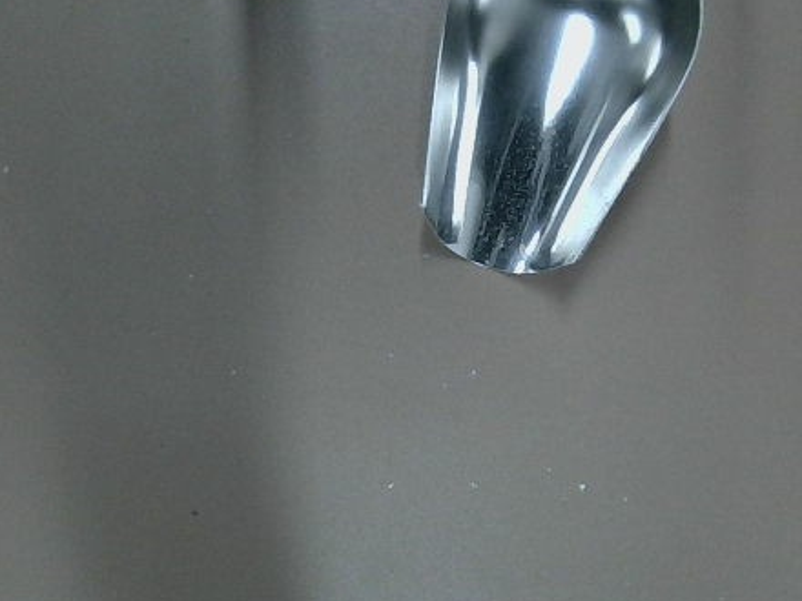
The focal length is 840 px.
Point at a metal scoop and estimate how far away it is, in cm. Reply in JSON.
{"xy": [562, 95], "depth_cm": 33.4}
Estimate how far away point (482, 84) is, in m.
0.331
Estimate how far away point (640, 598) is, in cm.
37.2
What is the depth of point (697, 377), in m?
0.368
